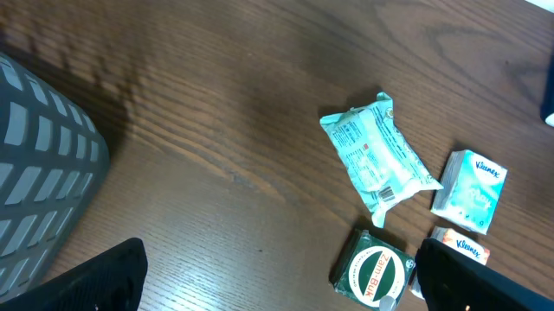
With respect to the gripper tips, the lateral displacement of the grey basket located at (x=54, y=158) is 14.4 cm left.
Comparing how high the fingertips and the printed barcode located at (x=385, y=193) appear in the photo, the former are lower.
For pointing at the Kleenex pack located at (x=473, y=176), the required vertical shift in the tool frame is down.
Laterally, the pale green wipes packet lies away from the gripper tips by 10.7 cm right.
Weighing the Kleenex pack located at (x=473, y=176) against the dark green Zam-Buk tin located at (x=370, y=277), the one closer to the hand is the dark green Zam-Buk tin.
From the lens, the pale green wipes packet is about 27.2 cm away.
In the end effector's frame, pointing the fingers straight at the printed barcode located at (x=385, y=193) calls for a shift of 10.4 cm right and 8.1 cm down.
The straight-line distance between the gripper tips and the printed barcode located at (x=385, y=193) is 20.6 cm.
